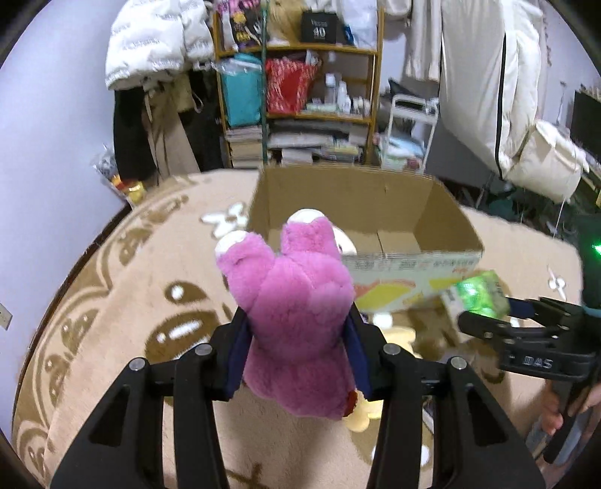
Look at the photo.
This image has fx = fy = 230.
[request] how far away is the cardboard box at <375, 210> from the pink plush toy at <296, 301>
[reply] 26.6 centimetres.
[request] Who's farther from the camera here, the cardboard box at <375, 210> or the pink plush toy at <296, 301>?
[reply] The cardboard box.
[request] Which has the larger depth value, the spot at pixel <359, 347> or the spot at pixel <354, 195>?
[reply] The spot at pixel <354, 195>.
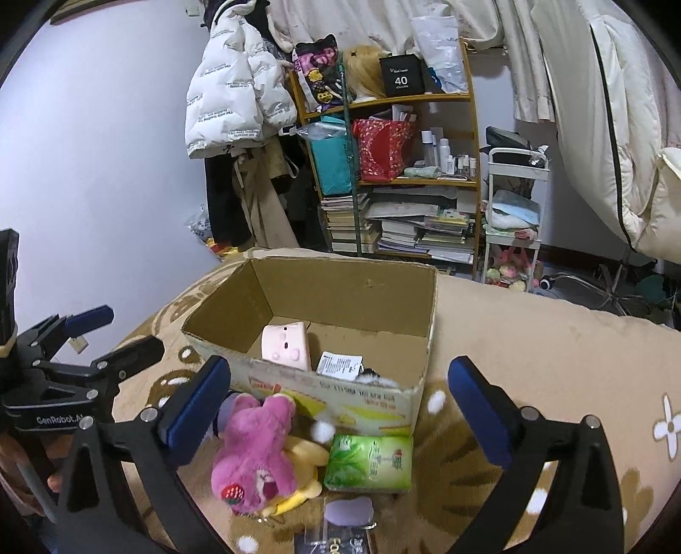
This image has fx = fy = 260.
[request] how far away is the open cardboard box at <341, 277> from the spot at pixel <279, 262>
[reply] 8.3 centimetres.
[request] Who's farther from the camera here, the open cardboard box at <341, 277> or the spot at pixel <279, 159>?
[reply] The spot at pixel <279, 159>.
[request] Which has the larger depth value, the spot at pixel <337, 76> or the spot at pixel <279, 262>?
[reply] The spot at pixel <337, 76>.
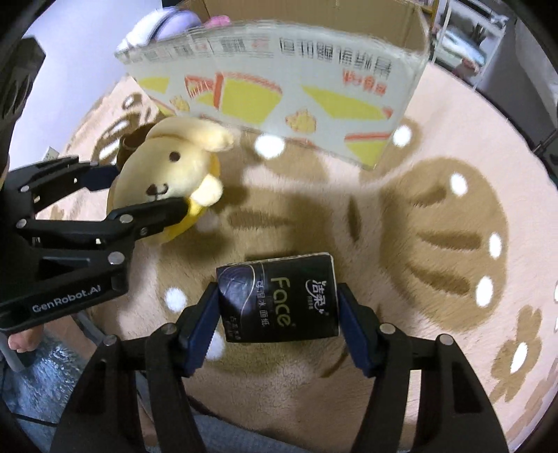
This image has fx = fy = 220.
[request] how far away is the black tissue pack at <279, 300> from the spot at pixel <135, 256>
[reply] 15.6 centimetres.
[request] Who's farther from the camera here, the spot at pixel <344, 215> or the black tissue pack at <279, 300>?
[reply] The spot at pixel <344, 215>.
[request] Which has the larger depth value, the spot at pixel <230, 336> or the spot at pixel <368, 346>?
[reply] The spot at pixel <230, 336>.
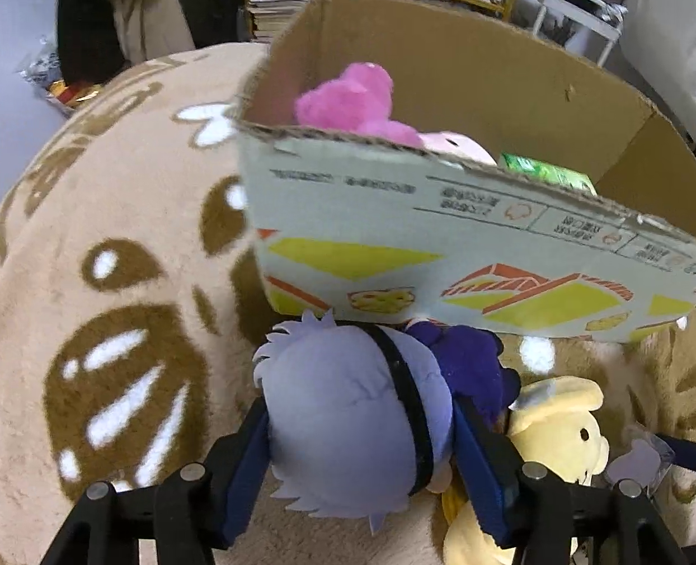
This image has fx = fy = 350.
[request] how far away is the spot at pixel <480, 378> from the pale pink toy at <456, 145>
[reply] 11.3 centimetres.
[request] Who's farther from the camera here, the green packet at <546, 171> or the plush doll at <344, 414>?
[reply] The green packet.
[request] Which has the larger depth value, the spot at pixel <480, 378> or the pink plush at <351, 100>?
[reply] The pink plush at <351, 100>.
